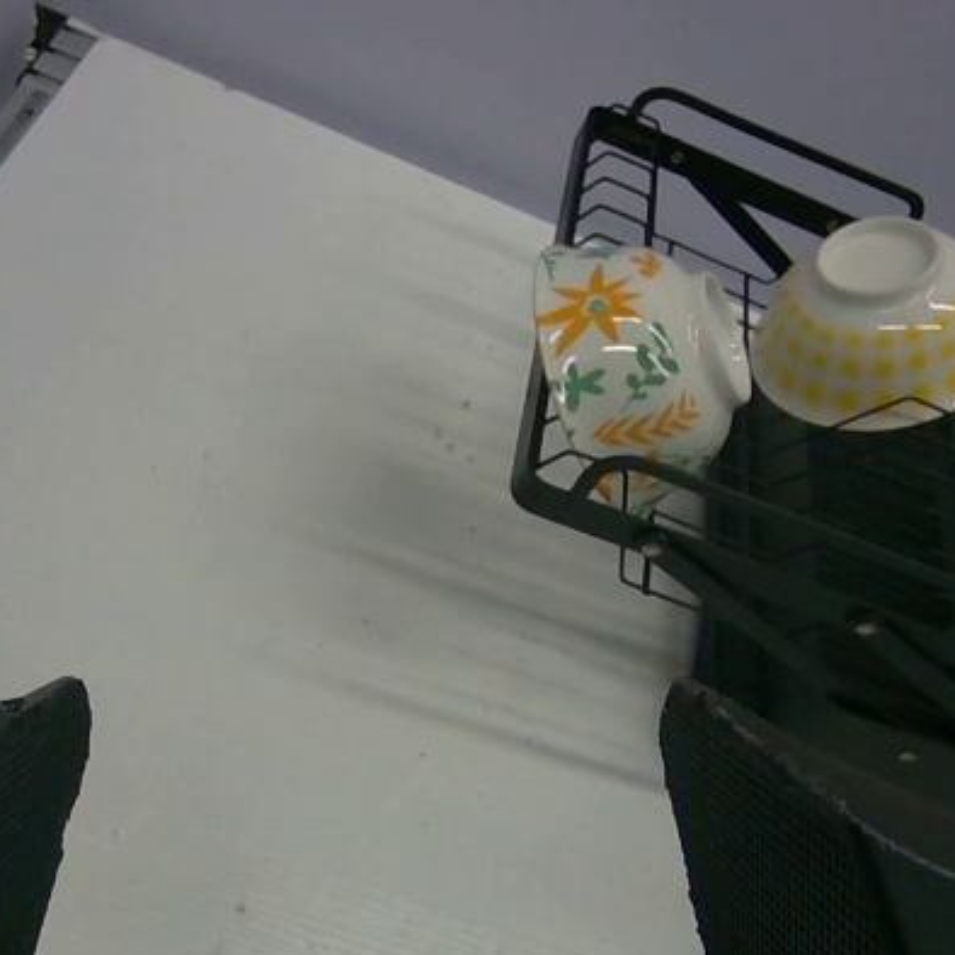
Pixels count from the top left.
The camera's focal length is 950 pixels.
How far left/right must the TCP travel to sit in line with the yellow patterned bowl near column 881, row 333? right: 8.8 inches
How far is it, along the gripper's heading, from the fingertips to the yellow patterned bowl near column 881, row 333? about 11.4 inches
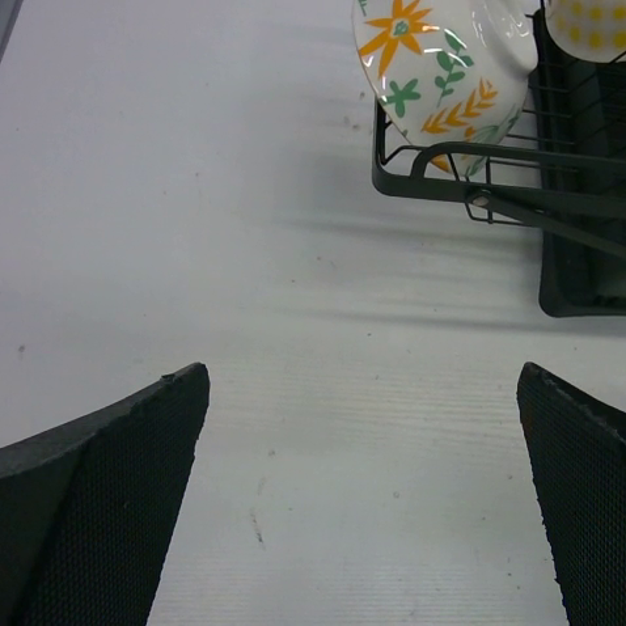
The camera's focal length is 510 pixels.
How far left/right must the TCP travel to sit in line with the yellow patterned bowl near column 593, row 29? right: 5.7 inches
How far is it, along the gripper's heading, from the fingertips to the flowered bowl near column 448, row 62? about 6.6 inches
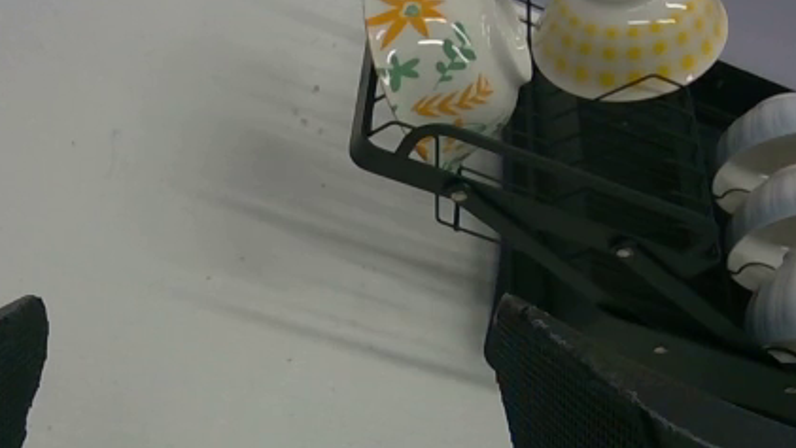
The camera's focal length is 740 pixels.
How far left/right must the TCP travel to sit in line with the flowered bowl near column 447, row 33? right: 3.1 inches
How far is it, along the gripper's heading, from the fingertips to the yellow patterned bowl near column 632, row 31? about 11.7 inches
